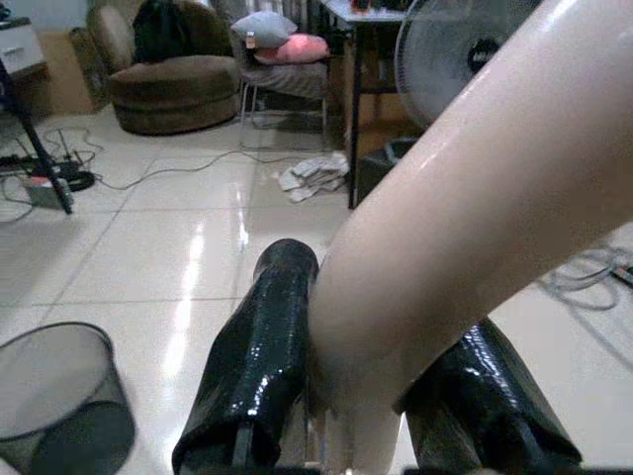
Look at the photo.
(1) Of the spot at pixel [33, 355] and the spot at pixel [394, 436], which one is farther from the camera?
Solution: Probably the spot at pixel [33, 355].
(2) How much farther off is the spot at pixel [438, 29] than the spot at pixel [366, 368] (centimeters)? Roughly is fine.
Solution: Roughly 89 cm farther from the camera.
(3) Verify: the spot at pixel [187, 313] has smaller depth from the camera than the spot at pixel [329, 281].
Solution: No
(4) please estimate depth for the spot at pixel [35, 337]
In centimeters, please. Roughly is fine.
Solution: Roughly 76 cm.
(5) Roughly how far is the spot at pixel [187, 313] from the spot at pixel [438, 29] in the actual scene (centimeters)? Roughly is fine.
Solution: Roughly 95 cm in a straight line.
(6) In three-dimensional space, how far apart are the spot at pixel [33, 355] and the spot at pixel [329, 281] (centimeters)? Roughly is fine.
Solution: Roughly 93 cm in a straight line.
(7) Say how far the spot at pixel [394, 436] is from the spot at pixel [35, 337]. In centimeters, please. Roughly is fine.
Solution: Straight line: 88 cm.
